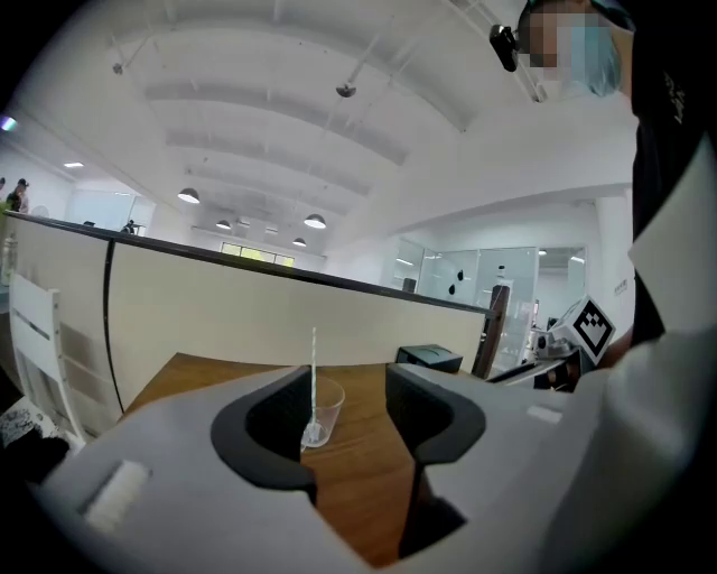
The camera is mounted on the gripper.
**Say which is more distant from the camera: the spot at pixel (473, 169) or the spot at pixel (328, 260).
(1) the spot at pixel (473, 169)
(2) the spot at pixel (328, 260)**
(2) the spot at pixel (328, 260)

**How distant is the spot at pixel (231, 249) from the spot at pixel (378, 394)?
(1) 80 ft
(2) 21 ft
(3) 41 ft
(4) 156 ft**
(2) 21 ft

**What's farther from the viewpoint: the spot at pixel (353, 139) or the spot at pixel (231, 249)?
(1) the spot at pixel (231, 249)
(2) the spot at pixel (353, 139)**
(1) the spot at pixel (231, 249)

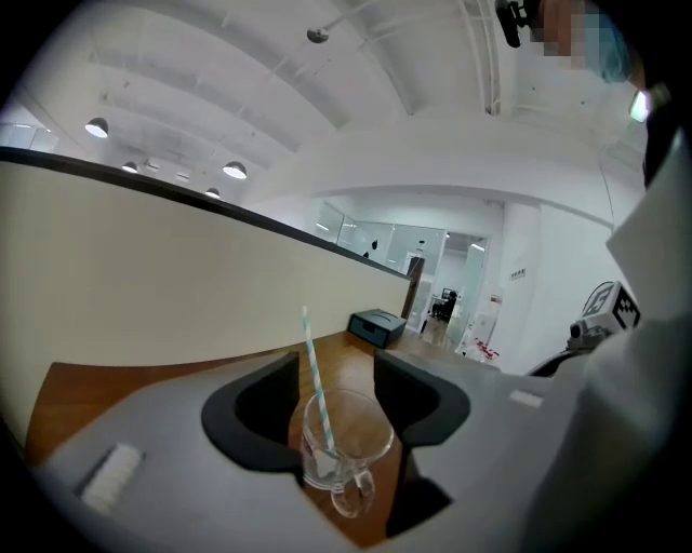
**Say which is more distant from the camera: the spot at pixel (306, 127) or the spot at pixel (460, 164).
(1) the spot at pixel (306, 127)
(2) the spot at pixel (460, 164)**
(1) the spot at pixel (306, 127)

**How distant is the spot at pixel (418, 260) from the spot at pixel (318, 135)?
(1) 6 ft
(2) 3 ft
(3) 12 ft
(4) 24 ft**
(3) 12 ft

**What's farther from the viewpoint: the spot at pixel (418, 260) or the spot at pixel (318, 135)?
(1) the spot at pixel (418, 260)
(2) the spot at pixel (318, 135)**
(2) the spot at pixel (318, 135)

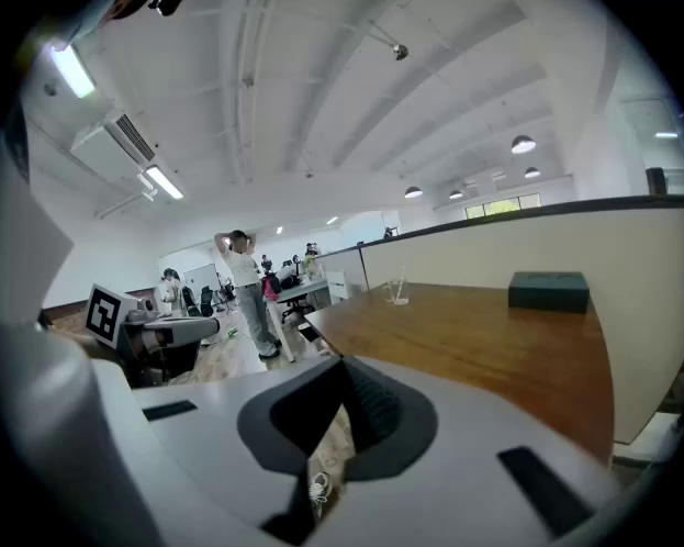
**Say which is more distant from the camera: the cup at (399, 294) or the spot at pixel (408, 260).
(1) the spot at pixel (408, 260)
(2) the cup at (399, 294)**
(1) the spot at pixel (408, 260)

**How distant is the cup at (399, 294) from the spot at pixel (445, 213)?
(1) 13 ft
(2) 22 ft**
(2) 22 ft

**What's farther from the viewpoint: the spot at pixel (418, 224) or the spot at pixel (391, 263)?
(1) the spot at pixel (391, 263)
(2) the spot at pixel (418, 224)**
(2) the spot at pixel (418, 224)

